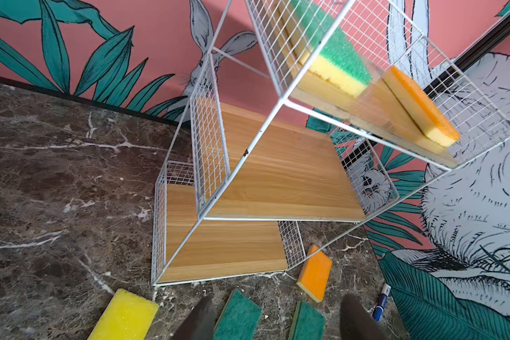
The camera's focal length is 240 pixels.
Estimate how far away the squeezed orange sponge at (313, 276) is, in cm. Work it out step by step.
Real span ~ 10.7 cm
Endpoints: (309, 295), (319, 252)
Span in the image = sqrt((319 - 309)**2 + (295 - 252)**2) = 44 px
Depth = focal length * real span / span in the image = 240 * 10.7 / 44 = 58.4 cm
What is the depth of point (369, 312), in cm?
66.2
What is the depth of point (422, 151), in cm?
27.2
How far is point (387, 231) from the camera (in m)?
0.867
